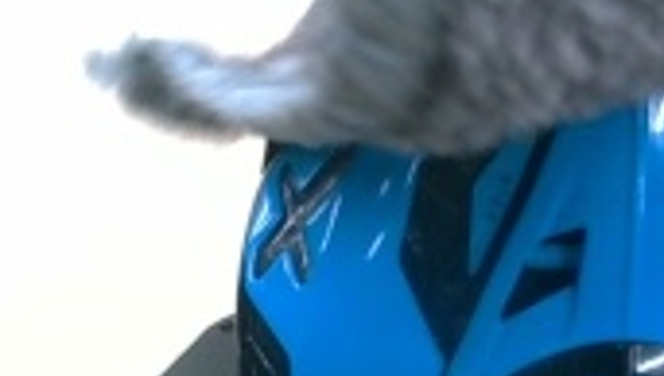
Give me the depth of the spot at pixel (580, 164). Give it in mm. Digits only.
65

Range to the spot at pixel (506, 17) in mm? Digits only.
69

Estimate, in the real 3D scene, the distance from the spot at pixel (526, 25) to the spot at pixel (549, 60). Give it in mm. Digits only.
4

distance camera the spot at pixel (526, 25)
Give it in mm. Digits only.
69

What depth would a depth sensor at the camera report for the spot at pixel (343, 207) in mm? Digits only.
71

